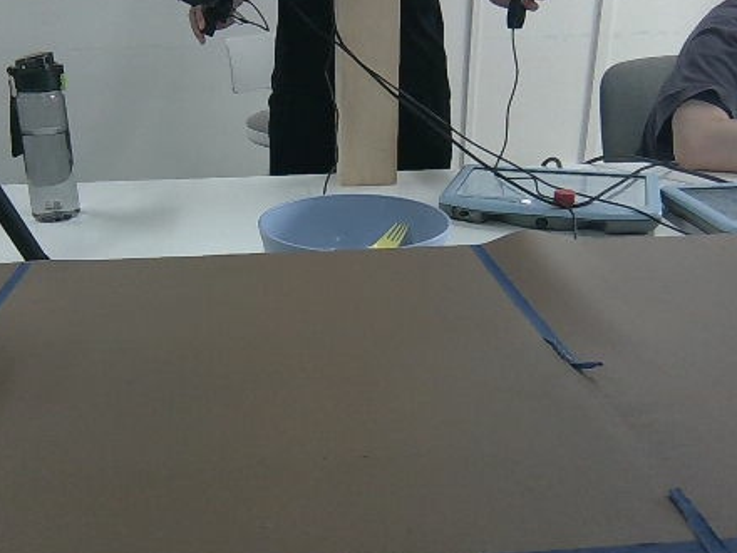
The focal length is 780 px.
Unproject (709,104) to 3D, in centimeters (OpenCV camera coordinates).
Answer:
(58.8, -29.7, 139.9)

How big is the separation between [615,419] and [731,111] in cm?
113.0

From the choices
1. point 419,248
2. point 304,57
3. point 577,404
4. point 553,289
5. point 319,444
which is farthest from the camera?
point 304,57

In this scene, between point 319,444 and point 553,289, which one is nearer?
point 319,444

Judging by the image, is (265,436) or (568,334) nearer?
(265,436)

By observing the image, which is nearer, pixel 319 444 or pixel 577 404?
pixel 319 444

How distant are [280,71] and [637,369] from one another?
111.5 cm

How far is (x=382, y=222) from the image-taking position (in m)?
0.875

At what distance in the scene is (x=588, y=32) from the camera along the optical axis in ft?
8.407

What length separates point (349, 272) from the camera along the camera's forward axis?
650mm

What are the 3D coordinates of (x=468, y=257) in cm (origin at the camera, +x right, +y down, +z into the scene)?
(8.6, -1.7, 68.2)

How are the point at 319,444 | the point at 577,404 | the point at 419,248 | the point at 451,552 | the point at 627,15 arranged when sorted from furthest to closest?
the point at 627,15, the point at 419,248, the point at 577,404, the point at 319,444, the point at 451,552

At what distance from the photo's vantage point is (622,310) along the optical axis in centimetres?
58.5

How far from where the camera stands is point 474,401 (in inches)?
18.13

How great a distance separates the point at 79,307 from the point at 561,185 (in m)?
0.800

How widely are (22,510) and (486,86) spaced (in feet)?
7.864

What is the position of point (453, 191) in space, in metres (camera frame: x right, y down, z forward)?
(0.122, -0.123, 1.146)

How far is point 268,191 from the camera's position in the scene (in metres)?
1.242

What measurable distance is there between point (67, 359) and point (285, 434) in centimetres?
17.2

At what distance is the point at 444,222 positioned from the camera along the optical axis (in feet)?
2.651

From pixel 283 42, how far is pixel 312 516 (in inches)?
47.72

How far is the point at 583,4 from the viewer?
2.527 m

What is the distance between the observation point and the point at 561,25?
2541 millimetres
